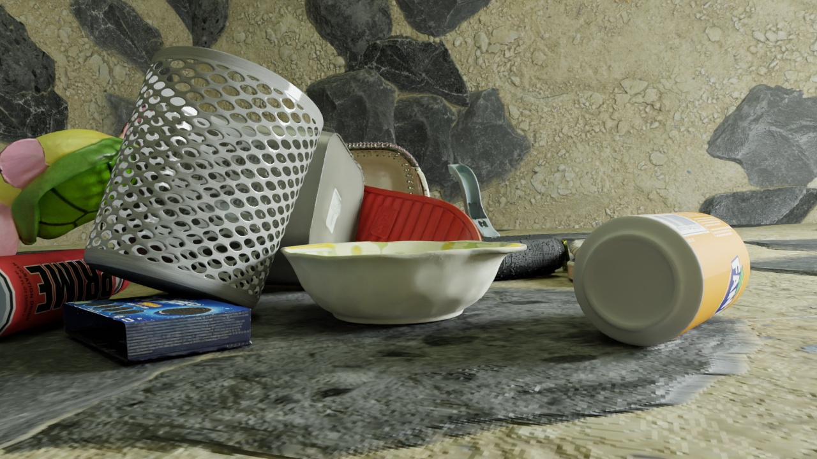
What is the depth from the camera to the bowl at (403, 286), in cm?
49.6
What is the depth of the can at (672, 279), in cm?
39.9
